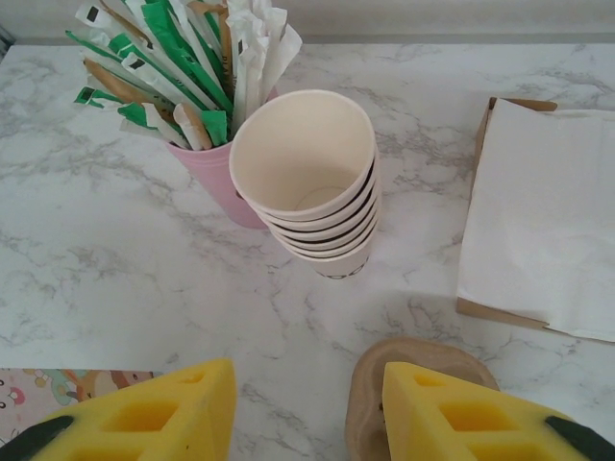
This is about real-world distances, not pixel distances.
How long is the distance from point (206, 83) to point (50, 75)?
1.637 ft

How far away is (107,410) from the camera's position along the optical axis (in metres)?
0.07

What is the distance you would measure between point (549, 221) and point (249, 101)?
0.888ft

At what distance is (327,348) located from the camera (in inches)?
14.41

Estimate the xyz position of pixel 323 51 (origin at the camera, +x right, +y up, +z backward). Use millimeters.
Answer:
(21, 244, -504)

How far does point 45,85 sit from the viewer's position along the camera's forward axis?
0.58m

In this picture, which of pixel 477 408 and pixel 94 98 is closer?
pixel 477 408

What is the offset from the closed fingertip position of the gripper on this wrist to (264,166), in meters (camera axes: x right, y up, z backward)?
(-0.029, 0.080, -0.157)

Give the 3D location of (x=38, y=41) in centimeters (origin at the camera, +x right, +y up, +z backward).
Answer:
(-45.1, 32.2, -63.1)

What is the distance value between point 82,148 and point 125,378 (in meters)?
0.37

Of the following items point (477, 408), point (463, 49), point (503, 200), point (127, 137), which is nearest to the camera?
point (477, 408)

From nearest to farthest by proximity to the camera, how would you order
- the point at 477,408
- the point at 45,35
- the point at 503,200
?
the point at 477,408
the point at 503,200
the point at 45,35

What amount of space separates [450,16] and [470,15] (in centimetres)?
2.4

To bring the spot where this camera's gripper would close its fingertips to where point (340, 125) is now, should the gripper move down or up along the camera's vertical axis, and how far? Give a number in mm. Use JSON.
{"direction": "up", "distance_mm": 104}

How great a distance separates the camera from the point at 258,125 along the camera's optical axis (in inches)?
9.56

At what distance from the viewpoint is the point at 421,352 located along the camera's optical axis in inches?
11.11

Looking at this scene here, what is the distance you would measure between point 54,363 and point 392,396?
45.5 cm

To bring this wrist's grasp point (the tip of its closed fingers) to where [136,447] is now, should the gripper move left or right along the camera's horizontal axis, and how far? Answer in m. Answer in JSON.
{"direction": "left", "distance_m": 0.027}

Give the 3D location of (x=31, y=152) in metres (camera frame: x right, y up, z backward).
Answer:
(-0.395, 0.116, -0.537)

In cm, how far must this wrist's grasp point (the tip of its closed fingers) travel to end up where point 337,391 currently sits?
28.1

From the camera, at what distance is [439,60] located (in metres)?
0.46

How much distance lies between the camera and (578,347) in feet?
1.07

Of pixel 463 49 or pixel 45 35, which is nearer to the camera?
pixel 463 49

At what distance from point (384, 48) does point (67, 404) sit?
495mm

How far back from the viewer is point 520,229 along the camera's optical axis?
0.33m

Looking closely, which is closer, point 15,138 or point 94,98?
point 94,98

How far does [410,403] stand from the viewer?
0.07 m
